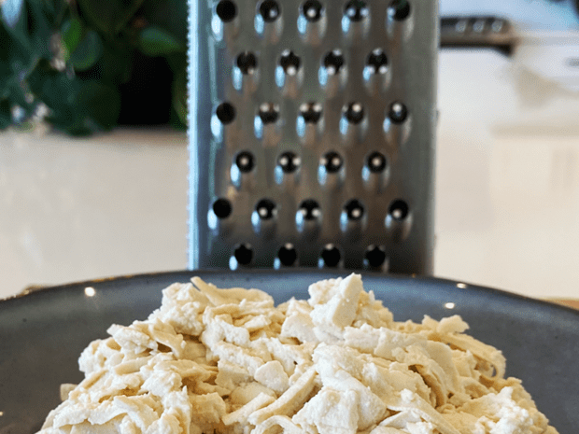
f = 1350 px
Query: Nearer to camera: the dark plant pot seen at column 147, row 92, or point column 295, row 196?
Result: point column 295, row 196
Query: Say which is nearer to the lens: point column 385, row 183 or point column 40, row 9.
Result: point column 385, row 183
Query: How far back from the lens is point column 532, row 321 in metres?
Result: 1.55m
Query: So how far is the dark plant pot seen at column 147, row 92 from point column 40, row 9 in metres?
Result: 0.25m
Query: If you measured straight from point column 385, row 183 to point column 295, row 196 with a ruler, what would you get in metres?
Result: 0.11m
